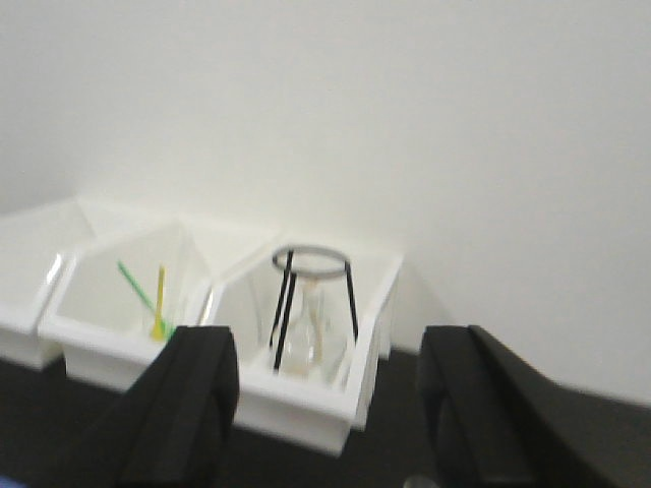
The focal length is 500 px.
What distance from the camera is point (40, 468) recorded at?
39.2 cm

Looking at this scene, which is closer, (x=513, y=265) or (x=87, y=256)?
(x=87, y=256)

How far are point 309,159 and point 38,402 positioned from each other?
375 mm

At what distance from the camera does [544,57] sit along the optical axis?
0.514 m

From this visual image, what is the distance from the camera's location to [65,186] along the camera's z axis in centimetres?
72.1

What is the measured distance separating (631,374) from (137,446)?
62.3cm

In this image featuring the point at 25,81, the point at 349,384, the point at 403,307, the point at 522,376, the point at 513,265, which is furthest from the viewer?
the point at 25,81

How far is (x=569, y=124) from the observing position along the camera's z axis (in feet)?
1.715

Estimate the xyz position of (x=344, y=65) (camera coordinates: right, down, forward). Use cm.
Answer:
(2.5, -18.6, 57.2)

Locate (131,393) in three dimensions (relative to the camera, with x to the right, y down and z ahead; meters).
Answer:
(-0.033, 0.029, 0.087)

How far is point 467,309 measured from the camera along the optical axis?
597mm

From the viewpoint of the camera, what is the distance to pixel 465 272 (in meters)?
0.589

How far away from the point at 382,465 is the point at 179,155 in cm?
44.5

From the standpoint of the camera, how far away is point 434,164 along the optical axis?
0.570 metres

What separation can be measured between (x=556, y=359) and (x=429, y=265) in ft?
0.581

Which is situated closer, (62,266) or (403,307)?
(62,266)

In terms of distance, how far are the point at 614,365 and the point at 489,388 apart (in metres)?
0.571

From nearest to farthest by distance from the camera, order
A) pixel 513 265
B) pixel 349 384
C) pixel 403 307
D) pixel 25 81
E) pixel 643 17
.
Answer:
1. pixel 349 384
2. pixel 643 17
3. pixel 513 265
4. pixel 403 307
5. pixel 25 81

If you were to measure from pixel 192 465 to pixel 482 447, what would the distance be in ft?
0.141

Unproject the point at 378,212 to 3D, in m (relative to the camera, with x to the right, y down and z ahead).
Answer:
(0.067, -0.019, 0.602)

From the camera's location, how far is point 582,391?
568 mm

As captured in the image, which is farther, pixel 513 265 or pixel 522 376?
pixel 513 265

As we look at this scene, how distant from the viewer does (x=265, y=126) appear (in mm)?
617
